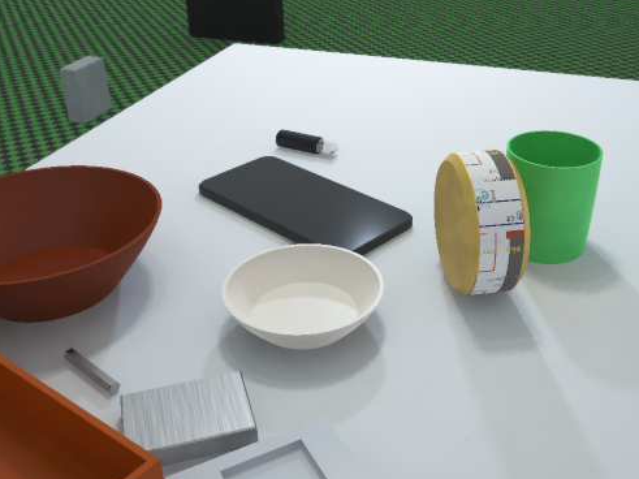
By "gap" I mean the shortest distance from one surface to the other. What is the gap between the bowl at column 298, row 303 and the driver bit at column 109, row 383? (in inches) 2.6 inches
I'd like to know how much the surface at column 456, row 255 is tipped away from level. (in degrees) 90 degrees
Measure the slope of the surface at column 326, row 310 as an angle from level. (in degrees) 0 degrees
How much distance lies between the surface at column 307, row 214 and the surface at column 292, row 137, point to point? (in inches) 5.1 inches
